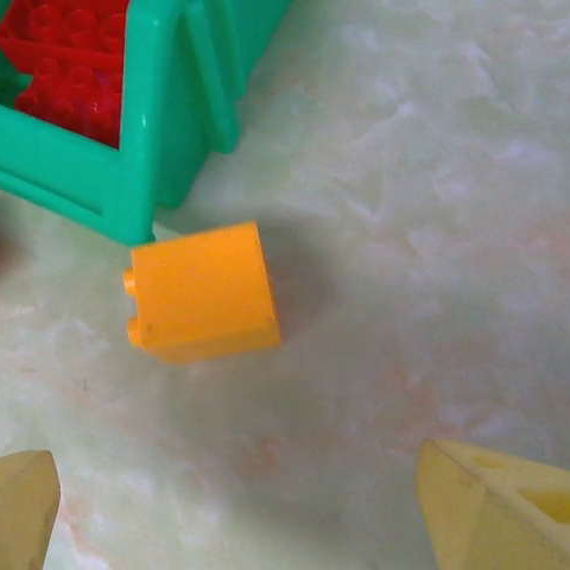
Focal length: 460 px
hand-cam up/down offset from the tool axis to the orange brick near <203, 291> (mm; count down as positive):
-16
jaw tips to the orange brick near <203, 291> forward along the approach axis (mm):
49
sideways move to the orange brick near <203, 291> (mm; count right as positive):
-8
